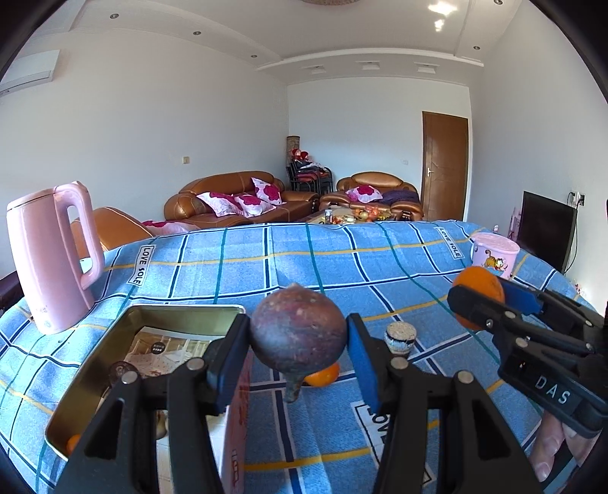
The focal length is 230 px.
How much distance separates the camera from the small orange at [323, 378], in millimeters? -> 173 mm
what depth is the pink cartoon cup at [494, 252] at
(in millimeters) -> 283 mm
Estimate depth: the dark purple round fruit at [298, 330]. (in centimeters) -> 9.6 cm
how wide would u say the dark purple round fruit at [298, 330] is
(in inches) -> 1.7 in
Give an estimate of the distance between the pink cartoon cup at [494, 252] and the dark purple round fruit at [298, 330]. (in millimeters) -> 381 mm
